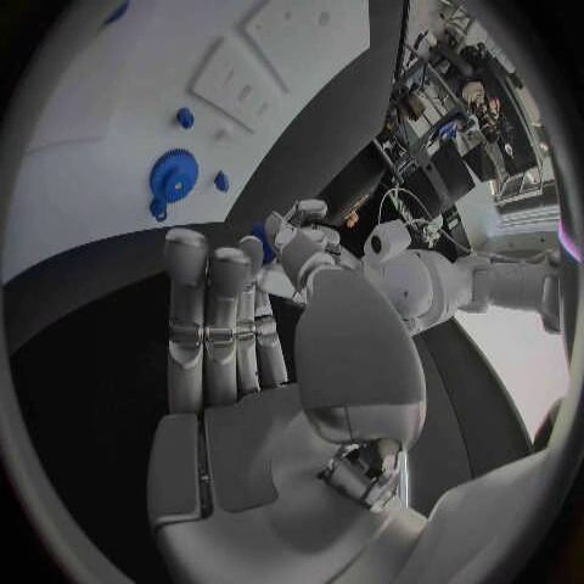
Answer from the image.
| farther from lens, pixel (x=248, y=217) or pixel (x=180, y=189) | Pixel (x=248, y=217). |
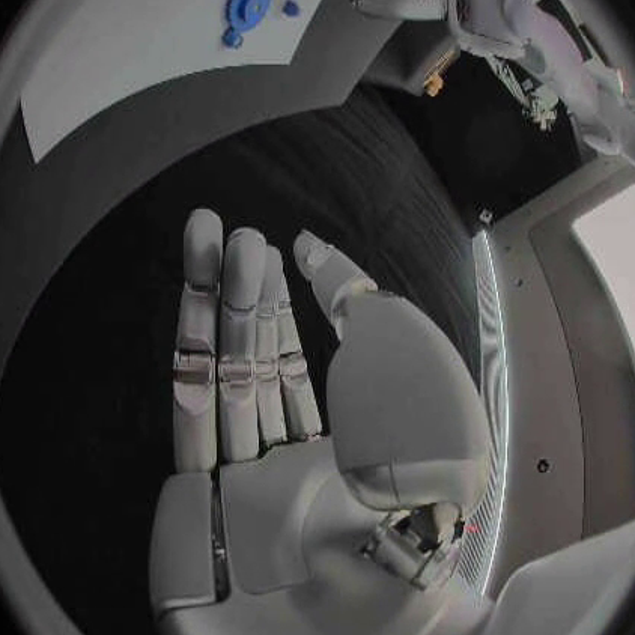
| farther from lens, pixel (x=271, y=127) or pixel (x=465, y=343) | Pixel (x=465, y=343). |
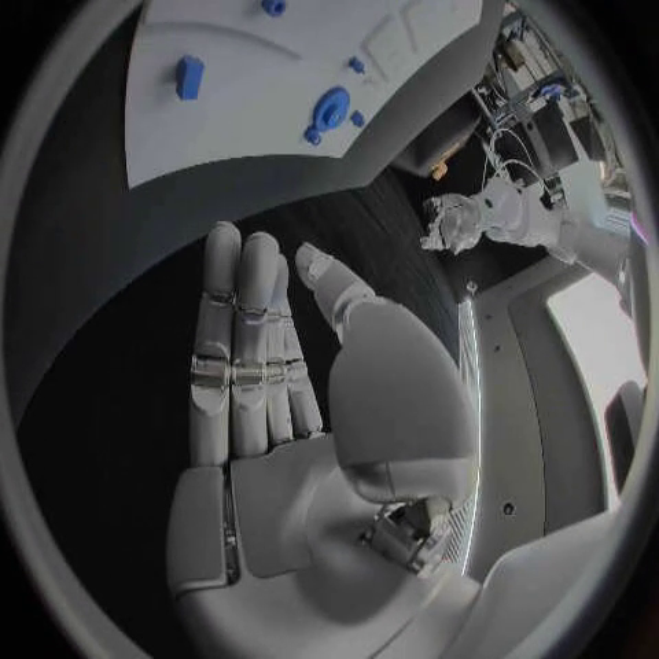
| farther from lens, pixel (x=205, y=181) or pixel (x=401, y=164) | Pixel (x=401, y=164). |
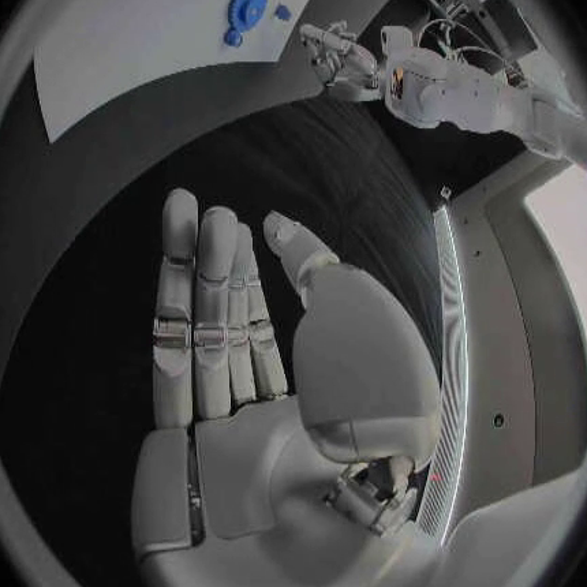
| farther from lens, pixel (x=440, y=258) or pixel (x=130, y=399) | Pixel (x=440, y=258). |
